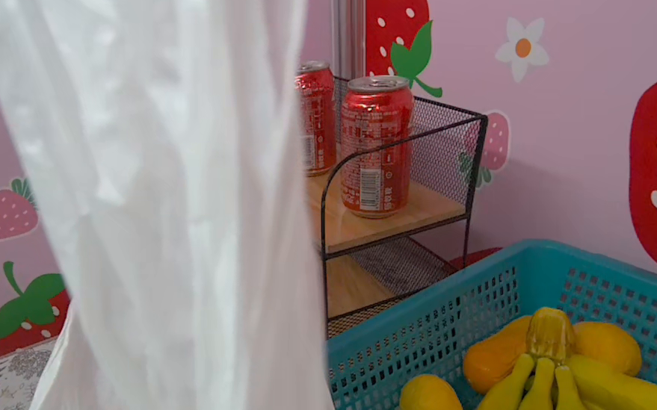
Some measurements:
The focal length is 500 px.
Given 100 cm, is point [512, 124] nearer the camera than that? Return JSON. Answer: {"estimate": true}
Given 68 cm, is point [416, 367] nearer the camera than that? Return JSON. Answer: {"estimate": true}
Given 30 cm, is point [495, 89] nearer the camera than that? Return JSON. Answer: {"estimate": false}
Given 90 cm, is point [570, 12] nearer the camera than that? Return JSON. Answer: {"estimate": true}
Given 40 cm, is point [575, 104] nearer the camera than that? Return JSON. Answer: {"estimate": false}
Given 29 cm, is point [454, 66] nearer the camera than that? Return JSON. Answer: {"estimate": false}
